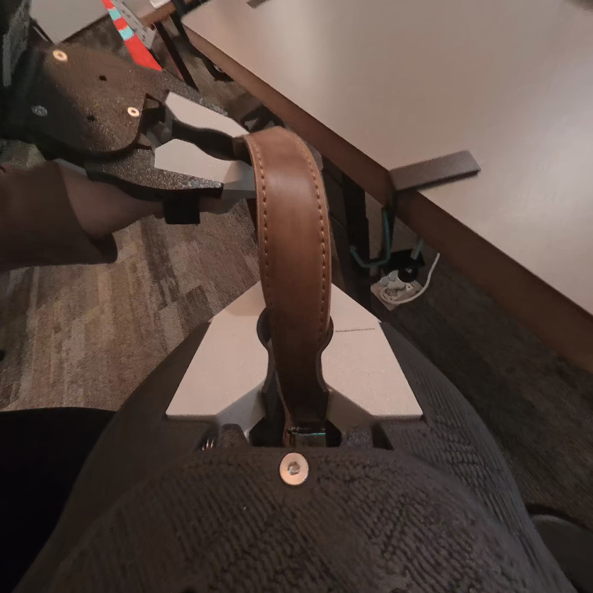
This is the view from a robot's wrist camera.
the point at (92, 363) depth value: 119.3 cm
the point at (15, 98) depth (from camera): 12.1 cm
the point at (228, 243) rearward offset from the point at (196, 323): 17.8 cm
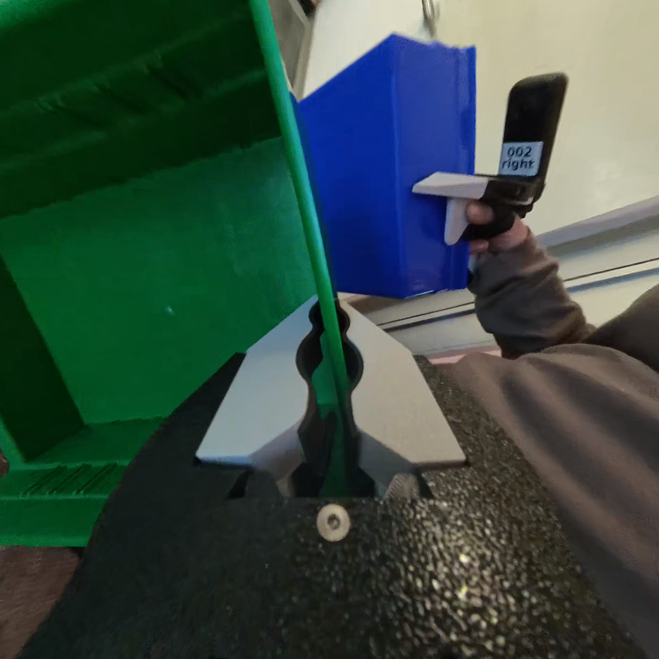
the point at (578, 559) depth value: 16.7 cm
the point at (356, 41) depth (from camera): 110.7 cm
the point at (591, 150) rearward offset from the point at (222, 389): 40.4 cm
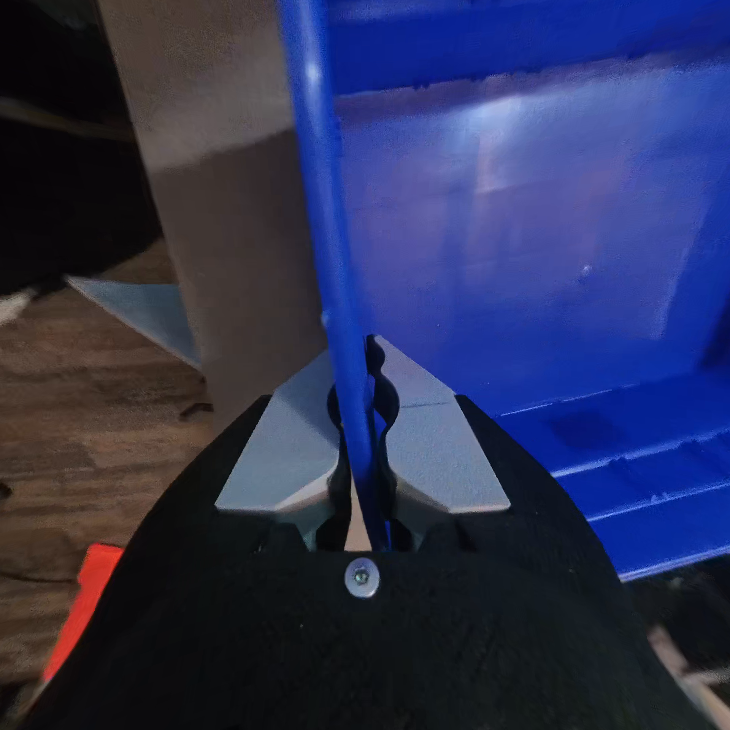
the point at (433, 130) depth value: 14.1 cm
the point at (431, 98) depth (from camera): 13.5 cm
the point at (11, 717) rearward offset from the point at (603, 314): 194.8 cm
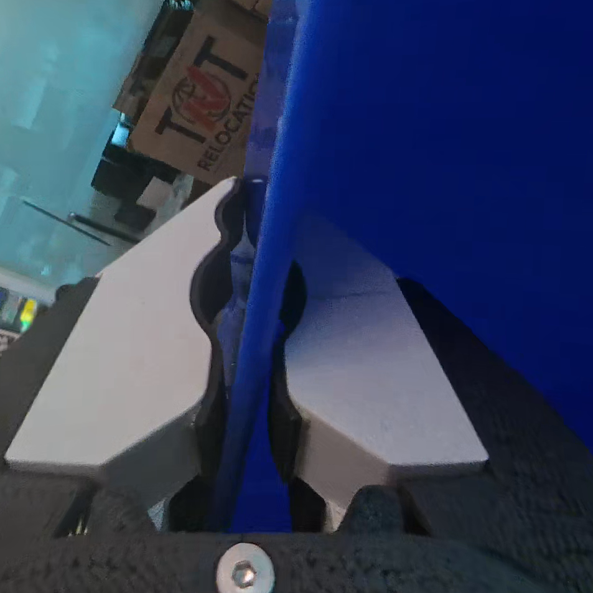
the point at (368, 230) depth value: 18.2 cm
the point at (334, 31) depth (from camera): 14.0 cm
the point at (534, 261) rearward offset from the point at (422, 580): 15.0 cm
